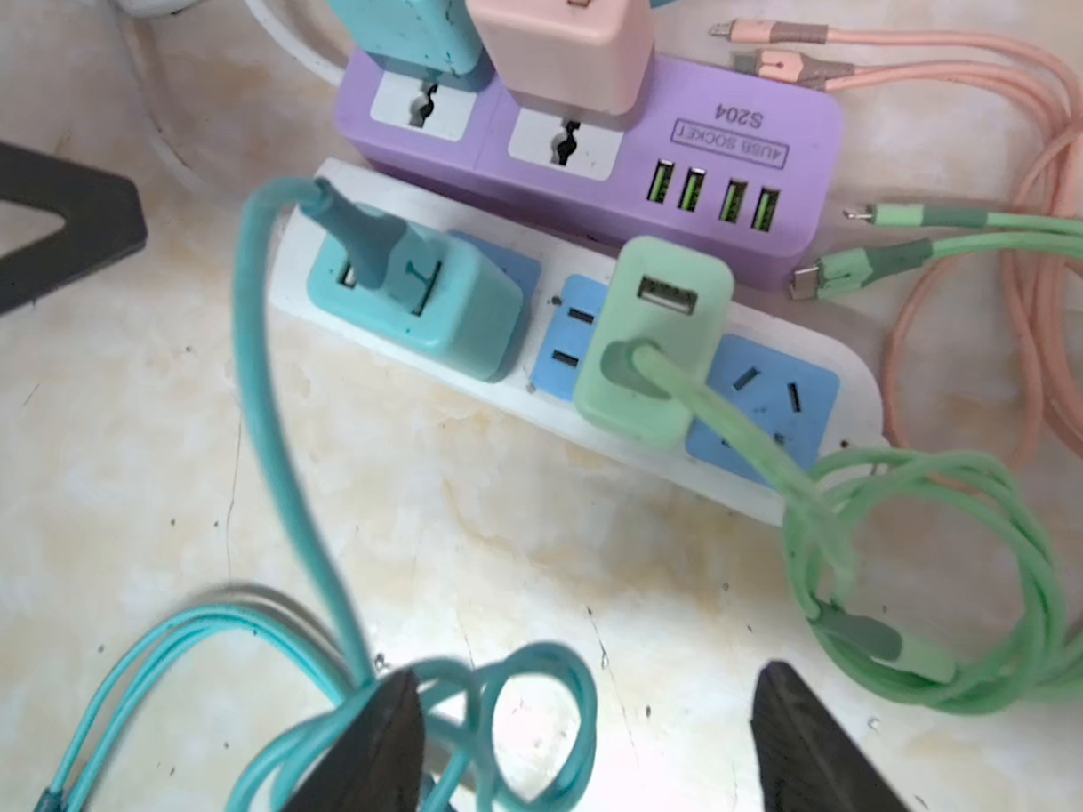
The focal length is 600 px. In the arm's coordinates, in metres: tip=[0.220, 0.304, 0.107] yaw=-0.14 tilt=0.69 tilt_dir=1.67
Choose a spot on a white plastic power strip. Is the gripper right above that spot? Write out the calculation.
White plastic power strip: pixel (861, 382)
Where the gripper would land: (637, 591)
Gap right in the picture ~ 0.065 m
Gap up in the picture ~ 0.057 m
Picture right, in the arm's axes = (cos(yaw), sin(yaw)) = (cos(-0.14), sin(-0.14)) = (0.990, -0.140)
Picture up, in the arm's axes = (-sin(yaw), cos(yaw)) = (0.140, 0.990)
Move = gap right * picture right + gap up * picture up = 0.065 * (0.990, -0.140) + 0.057 * (0.140, 0.990) = (0.072, 0.047) m
Target = tip + move = (0.220, 0.304) + (0.072, 0.047) = (0.292, 0.351) m
Length of the move = sqrt(0.072**2 + 0.047**2) = 0.086 m
Lined up (within 0.02 m)? 0.086 >= 0.02, so no
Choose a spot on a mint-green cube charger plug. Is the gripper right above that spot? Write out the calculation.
Mint-green cube charger plug: pixel (659, 331)
Where the gripper would land: (637, 591)
Gap right in the picture ~ 0.013 m
Gap up in the picture ~ 0.060 m
Picture right, in the arm's axes = (cos(yaw), sin(yaw)) = (cos(-0.14), sin(-0.14)) = (0.990, -0.140)
Picture up, in the arm's axes = (-sin(yaw), cos(yaw)) = (0.140, 0.990)
Move = gap right * picture right + gap up * picture up = 0.013 * (0.990, -0.140) + 0.060 * (0.140, 0.990) = (0.021, 0.058) m
Target = tip + move = (0.220, 0.304) + (0.021, 0.058) = (0.241, 0.362) m
Length of the move = sqrt(0.021**2 + 0.058**2) = 0.062 m
Lined up (within 0.02 m)? 0.062 >= 0.02, so no
